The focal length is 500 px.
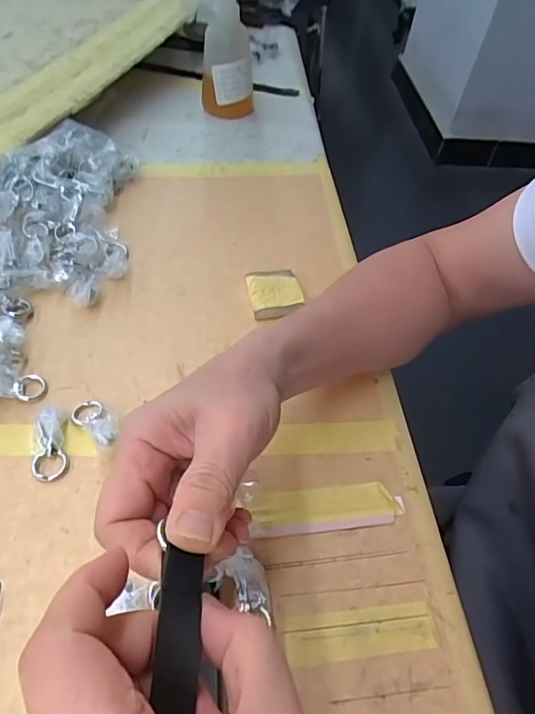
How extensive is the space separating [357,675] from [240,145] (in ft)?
1.891

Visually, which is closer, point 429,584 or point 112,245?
point 429,584

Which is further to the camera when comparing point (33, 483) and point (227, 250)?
point (227, 250)

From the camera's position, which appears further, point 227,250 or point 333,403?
point 227,250

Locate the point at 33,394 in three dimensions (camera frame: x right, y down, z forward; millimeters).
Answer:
(-169, 27, 362)

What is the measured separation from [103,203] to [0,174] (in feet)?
0.300

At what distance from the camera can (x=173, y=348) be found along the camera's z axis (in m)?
0.395

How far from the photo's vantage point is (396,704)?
257mm

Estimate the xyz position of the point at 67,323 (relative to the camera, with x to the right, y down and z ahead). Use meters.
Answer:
(-0.162, -0.027, 0.407)

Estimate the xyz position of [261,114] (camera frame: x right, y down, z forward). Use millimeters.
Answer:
(-8, -323, 666)

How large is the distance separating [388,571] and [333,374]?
0.411 feet

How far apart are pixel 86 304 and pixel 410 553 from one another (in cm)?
30.8

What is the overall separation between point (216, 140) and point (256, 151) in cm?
5.1

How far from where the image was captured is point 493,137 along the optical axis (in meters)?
2.229

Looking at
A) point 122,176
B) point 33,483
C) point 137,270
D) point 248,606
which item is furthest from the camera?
point 122,176

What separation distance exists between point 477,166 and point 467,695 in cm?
248.8

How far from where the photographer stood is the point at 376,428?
36.0 centimetres

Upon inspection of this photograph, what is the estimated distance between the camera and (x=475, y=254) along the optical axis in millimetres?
378

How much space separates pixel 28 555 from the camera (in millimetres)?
293

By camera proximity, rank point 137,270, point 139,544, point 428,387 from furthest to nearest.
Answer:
point 428,387 → point 137,270 → point 139,544

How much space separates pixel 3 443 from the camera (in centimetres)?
33.9

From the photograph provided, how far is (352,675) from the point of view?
26.5cm

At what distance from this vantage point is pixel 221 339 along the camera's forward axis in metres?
0.410
